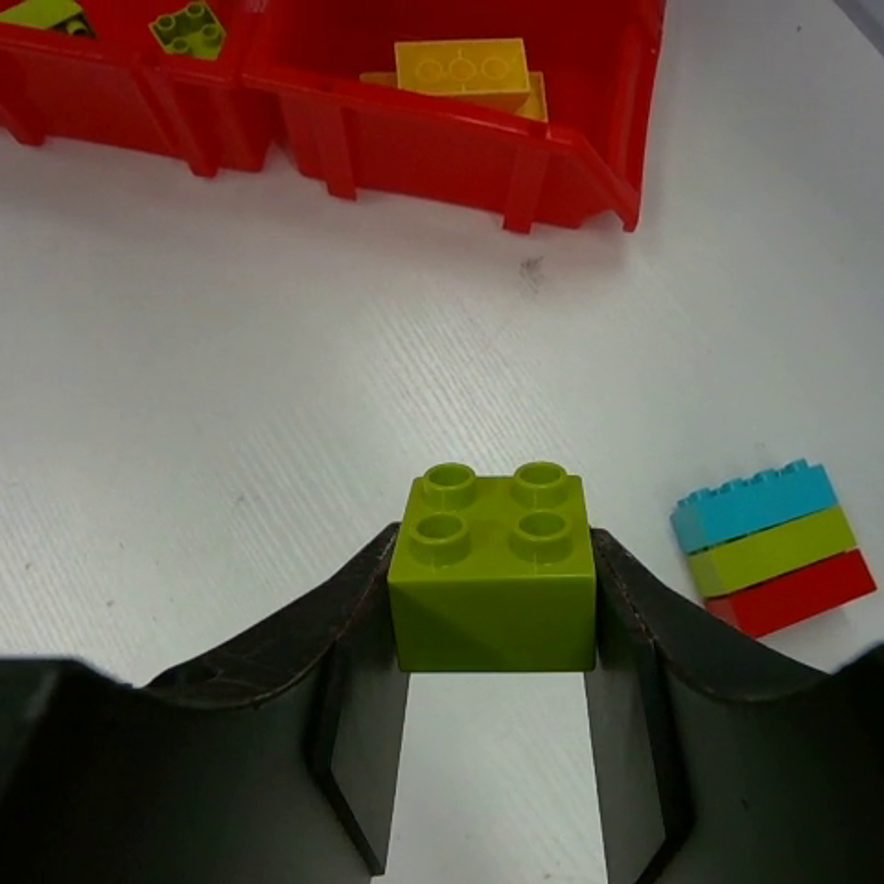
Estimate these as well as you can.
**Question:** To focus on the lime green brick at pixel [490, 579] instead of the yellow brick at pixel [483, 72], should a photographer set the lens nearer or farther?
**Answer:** Nearer

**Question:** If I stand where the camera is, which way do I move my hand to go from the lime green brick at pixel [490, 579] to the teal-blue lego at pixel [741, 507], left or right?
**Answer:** Right

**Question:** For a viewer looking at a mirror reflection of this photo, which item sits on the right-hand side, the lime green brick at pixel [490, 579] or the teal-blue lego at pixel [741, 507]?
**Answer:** The lime green brick

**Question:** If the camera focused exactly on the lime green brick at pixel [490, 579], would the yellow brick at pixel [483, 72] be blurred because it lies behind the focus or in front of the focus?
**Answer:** Behind the focus

